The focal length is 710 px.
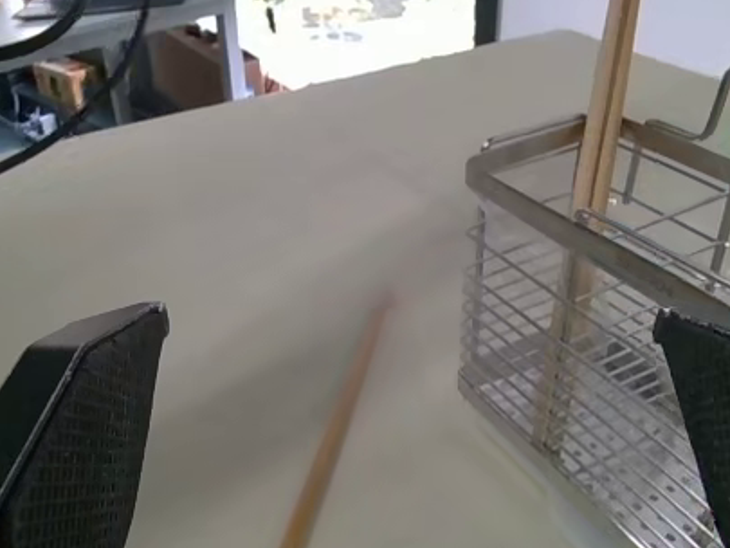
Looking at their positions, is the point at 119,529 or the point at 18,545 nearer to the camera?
the point at 18,545

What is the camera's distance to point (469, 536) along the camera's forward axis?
30.9 centimetres

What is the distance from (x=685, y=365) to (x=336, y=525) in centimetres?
24.3

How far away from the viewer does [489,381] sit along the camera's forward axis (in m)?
0.371

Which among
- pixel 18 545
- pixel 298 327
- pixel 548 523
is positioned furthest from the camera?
pixel 298 327

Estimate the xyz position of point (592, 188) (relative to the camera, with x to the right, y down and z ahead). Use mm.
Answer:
(95, -36, 309)

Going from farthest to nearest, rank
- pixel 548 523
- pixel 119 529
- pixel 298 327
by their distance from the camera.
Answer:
pixel 298 327, pixel 548 523, pixel 119 529

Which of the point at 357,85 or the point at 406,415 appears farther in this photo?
the point at 357,85

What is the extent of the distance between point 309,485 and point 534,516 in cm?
10.1

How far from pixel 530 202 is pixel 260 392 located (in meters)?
0.188

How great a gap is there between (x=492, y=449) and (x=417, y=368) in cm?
6.7

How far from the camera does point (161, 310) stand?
100 mm

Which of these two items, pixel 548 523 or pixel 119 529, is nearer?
pixel 119 529

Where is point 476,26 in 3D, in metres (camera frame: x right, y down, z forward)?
(0.193, -0.435, 1.270)

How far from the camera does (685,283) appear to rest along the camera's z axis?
213mm

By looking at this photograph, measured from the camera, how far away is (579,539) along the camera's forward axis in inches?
12.08

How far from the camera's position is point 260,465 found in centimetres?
34.0

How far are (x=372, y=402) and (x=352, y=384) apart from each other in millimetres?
17

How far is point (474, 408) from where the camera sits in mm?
372

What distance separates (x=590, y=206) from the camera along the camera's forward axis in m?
0.311

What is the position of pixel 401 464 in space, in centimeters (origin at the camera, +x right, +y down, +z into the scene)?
(1.7, 9.1, 34.3)

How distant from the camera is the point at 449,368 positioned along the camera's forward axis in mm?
398

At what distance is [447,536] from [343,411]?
88mm
